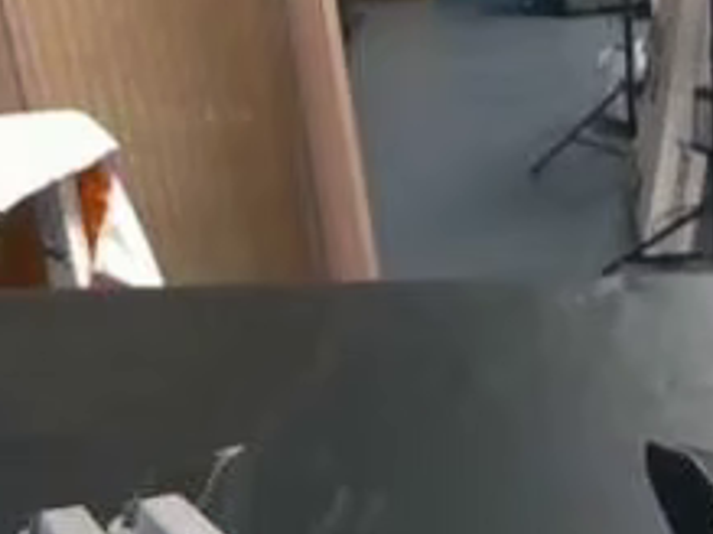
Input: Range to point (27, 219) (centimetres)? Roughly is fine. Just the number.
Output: 136
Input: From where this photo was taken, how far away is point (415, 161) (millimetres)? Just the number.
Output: 3851
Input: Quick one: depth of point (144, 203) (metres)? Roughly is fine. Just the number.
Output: 2.09
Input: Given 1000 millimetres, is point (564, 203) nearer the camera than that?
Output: No
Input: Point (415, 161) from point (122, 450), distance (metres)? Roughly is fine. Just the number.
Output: 3.37
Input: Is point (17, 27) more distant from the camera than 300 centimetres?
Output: No
